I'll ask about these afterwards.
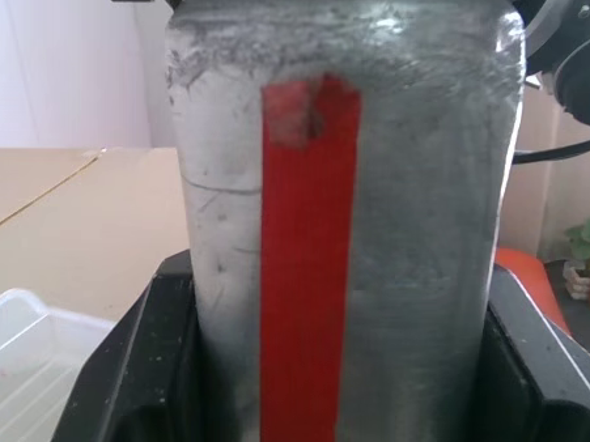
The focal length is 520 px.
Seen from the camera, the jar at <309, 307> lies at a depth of 5.9 cm.
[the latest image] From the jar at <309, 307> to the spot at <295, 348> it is 0.6 cm.
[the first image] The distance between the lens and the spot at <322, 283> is 5.8 cm.
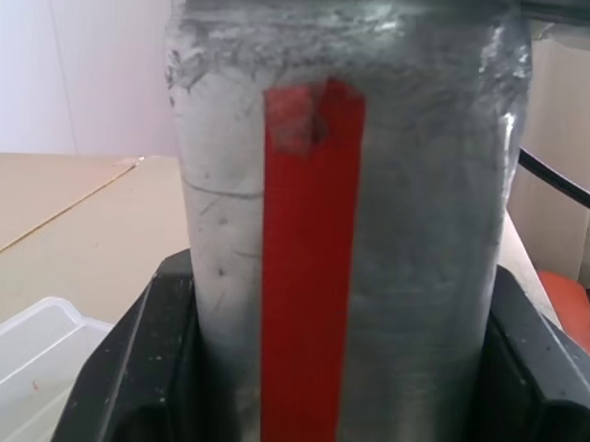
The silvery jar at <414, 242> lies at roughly 5.7 cm from the camera.
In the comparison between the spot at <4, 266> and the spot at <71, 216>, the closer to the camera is the spot at <4, 266>.
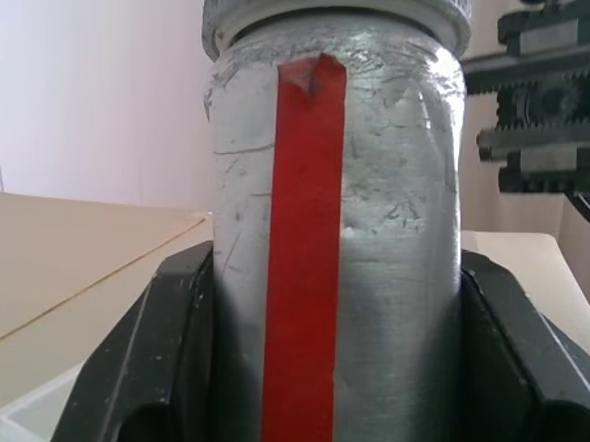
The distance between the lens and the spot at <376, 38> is 7.1 cm.
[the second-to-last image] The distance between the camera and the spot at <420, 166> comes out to 5.6 cm.
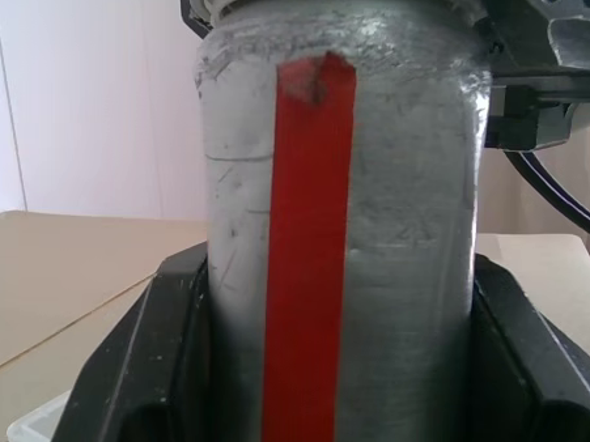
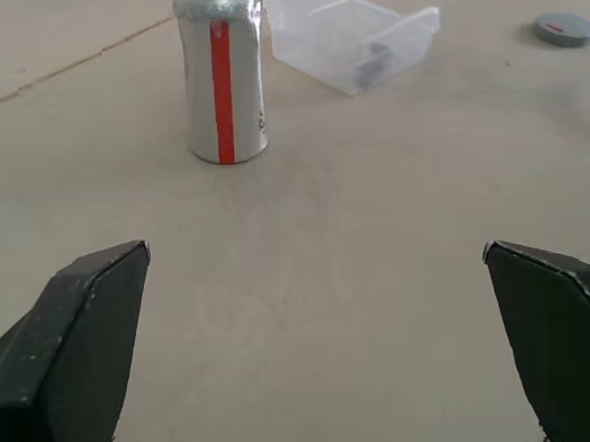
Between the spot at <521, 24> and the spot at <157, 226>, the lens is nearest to the spot at <157, 226>.
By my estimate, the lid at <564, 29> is 45.5 cm from the camera.
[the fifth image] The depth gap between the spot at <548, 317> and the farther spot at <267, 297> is 14.2 cm.
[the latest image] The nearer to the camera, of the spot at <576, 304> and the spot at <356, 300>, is the spot at <576, 304>.
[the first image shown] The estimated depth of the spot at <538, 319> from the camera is 7.0 cm.
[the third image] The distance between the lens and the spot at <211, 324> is 7.6 cm.
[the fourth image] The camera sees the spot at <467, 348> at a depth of 7.1 cm.
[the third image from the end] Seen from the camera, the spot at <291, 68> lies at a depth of 7.1 cm.
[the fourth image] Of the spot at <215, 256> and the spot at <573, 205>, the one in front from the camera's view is the spot at <215, 256>.
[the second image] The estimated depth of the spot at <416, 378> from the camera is 6.3 cm.
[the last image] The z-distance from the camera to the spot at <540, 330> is 8.7 cm.
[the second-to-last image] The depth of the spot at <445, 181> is 6.4 cm.
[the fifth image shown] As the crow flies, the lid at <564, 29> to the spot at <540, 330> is 45.4 cm.
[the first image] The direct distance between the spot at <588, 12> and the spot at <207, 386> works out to 22.4 cm.
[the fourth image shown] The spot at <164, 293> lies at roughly 7.2 cm from the camera.
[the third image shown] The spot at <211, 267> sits 8.0 cm from the camera.
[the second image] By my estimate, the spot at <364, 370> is 6.1 cm from the camera.
